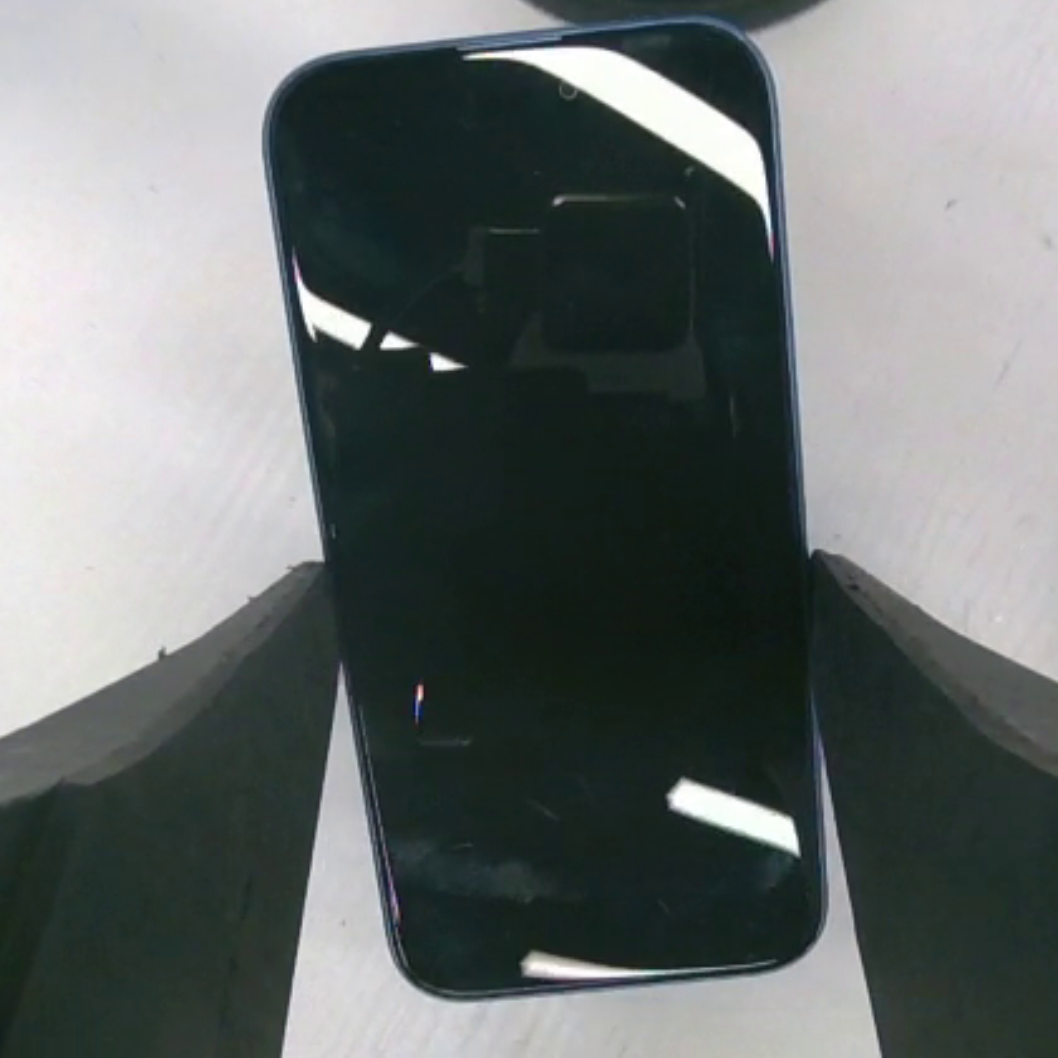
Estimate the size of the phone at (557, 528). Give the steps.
Real size ≈ 14.1 cm
Endpoints: (512, 39), (599, 983)
Apparent size = √((599 - 512)² + (983 - 39)²) = 948 px
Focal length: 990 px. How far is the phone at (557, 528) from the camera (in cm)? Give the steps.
Depth = focal length · real size / apparent size = 990 · 14.1 / 948 = 14.7 cm
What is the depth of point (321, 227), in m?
0.134
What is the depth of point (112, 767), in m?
0.077
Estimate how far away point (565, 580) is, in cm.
14.2
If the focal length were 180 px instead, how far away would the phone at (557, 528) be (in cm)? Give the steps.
Depth = focal length · real size / apparent size = 180 · 14.1 / 948 = 2.7 cm
